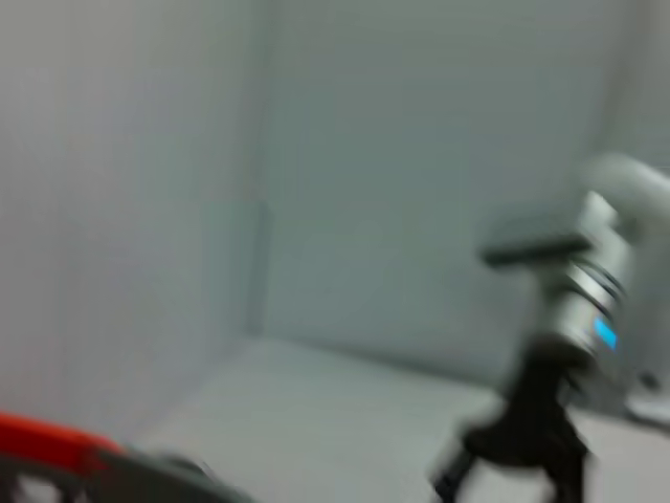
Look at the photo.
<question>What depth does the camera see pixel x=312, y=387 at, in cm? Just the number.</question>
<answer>81.6</answer>
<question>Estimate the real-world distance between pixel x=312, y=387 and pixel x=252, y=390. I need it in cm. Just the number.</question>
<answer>7.6</answer>
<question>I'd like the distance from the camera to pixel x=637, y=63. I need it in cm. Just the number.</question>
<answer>72.3</answer>
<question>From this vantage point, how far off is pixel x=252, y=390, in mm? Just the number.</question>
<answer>796</answer>
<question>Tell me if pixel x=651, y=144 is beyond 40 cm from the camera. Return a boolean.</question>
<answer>true</answer>
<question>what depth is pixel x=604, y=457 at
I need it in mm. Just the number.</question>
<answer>741</answer>
